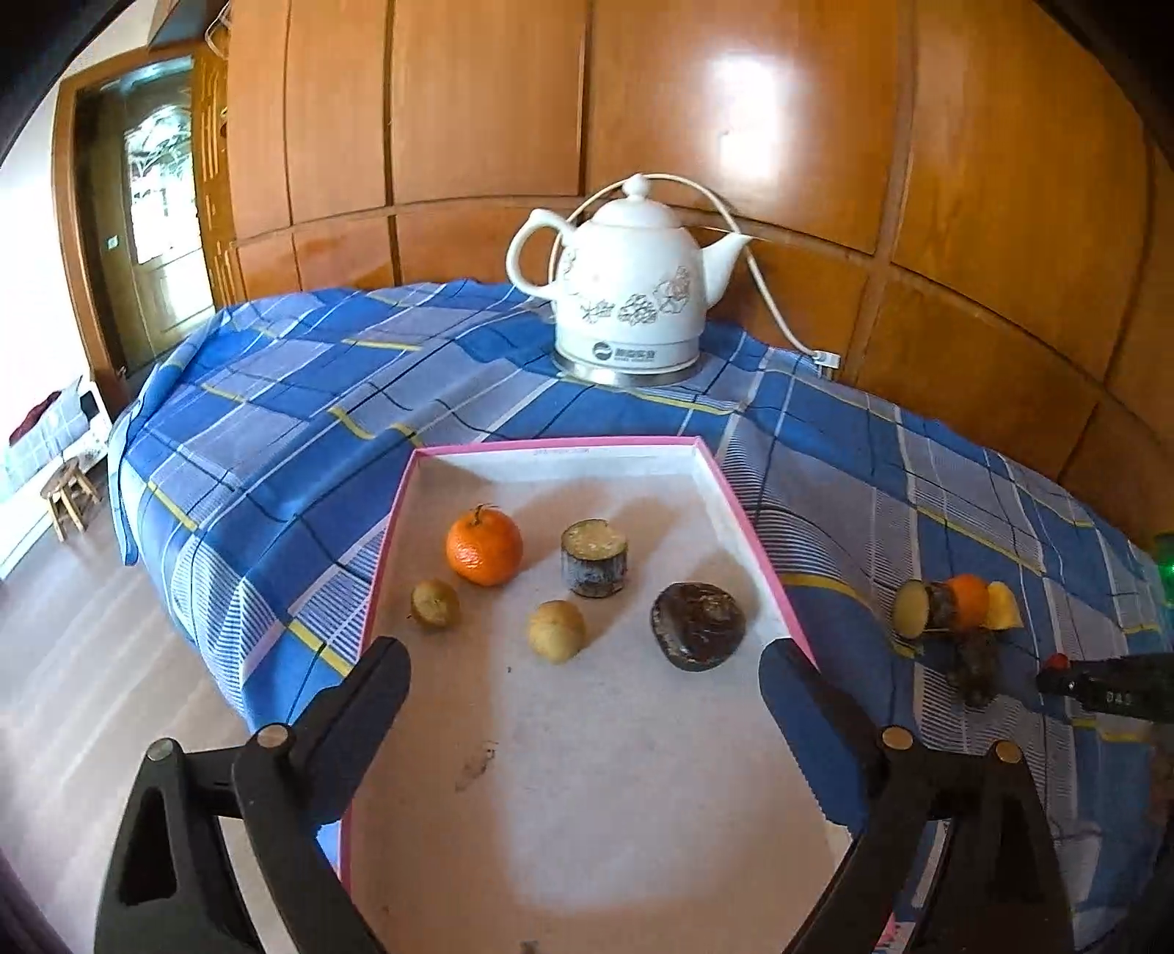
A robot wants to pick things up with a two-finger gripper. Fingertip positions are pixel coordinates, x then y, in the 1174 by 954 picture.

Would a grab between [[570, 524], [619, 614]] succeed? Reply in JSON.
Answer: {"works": true}

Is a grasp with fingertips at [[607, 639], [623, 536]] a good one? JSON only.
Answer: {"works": false, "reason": "slips"}

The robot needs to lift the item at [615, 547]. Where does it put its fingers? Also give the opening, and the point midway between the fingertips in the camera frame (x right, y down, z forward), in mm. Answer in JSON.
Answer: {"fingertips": [[540, 564], [645, 569]], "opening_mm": 56, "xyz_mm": [5, 29, 236]}

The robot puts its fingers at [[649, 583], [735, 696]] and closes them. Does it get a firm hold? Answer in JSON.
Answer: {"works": true}

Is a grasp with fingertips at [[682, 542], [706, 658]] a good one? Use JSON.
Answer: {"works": false, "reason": "finger_hits_object"}

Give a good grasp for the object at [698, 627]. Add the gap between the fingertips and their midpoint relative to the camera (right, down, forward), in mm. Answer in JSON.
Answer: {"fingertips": [[666, 572], [722, 710]], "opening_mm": 81, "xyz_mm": [52, 59, 204]}

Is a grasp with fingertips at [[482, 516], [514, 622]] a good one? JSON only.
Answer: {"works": true}

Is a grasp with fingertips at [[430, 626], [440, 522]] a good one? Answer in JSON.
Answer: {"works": false, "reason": "slips"}

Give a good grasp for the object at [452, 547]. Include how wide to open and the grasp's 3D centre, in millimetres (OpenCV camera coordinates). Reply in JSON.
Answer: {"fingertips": [[420, 592], [556, 544]], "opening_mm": 76, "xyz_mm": [-48, 29, 228]}

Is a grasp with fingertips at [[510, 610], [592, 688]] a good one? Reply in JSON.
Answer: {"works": true}

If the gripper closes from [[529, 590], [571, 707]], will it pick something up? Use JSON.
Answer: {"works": true}

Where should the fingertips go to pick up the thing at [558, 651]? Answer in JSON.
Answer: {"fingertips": [[506, 643], [608, 639]]}

